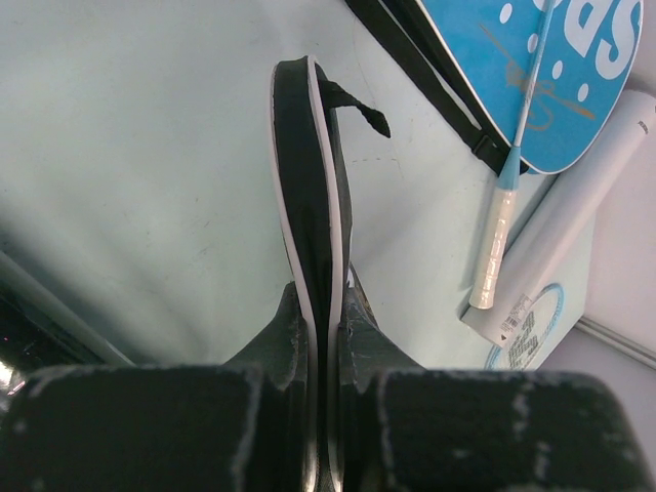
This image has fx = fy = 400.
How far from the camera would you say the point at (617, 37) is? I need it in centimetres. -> It's 47.4 cm away.
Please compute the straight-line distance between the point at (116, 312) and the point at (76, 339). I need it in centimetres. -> 4.6 cm
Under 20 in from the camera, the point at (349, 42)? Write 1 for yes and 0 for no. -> 1
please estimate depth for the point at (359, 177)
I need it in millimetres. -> Maybe 347 mm.
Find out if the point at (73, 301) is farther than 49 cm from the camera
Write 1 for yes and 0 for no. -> 0
